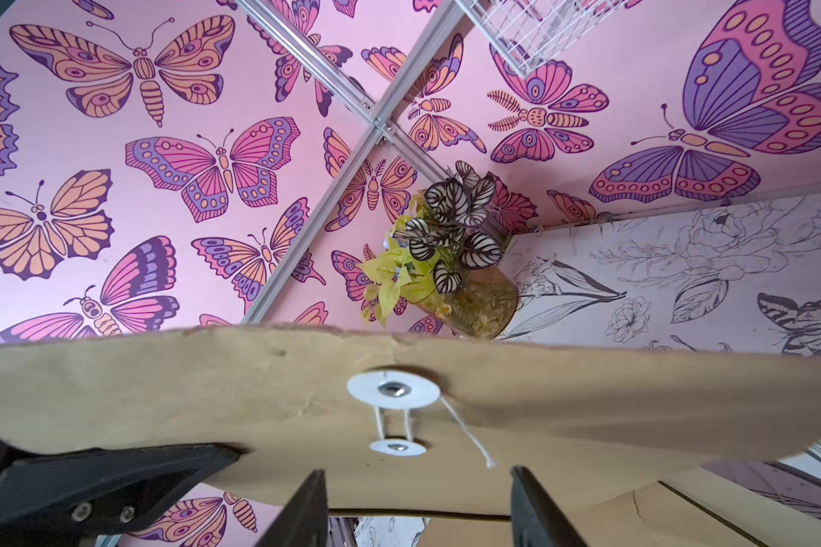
Would the jaws have to travel up or down in the wrist-cam image to be aimed directly at the brown sheet located at (185, 375)?
=> up
How much further along its pointing direction must the tool tip go to reach the level of the brown sheet located at (185, 375)? Answer in cm.
=> 0.7cm
I need to center on the brown sheet located at (185, 375). Shift left or right?
=> left
